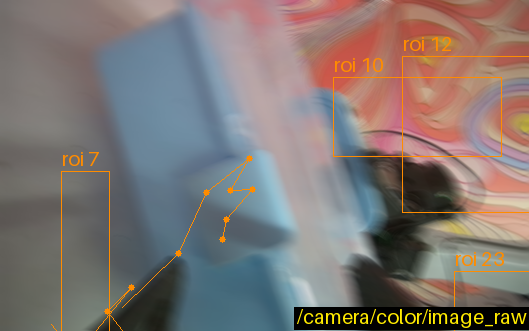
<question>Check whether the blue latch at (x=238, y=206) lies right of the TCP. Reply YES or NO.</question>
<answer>NO</answer>
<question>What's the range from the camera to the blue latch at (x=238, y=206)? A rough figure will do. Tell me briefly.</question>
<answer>Somewhere near 9 centimeters.</answer>
